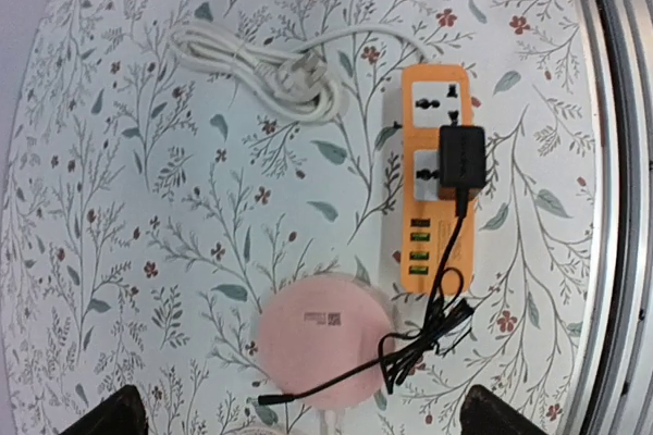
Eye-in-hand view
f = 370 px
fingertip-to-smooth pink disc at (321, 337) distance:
162 millimetres
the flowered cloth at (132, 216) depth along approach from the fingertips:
253 millimetres
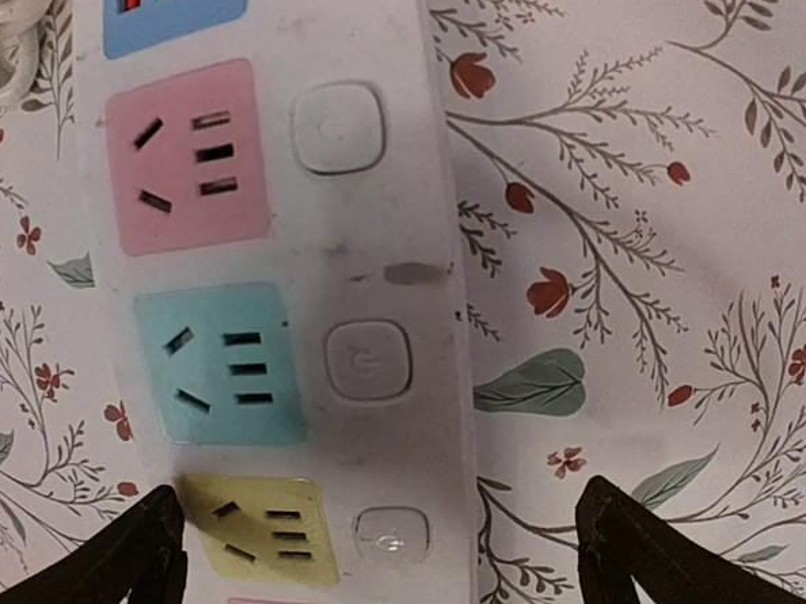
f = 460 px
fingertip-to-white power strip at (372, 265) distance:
56 millimetres
